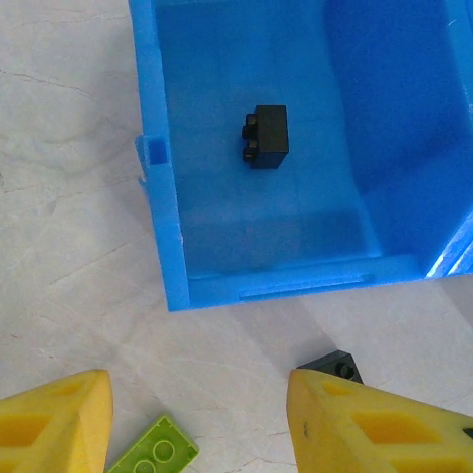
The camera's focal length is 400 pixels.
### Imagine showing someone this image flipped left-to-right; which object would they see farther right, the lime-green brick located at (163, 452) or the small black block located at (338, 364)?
The lime-green brick.

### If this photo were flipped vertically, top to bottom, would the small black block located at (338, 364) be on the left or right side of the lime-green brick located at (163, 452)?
Right.

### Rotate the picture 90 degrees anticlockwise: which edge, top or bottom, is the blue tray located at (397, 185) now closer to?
Top.

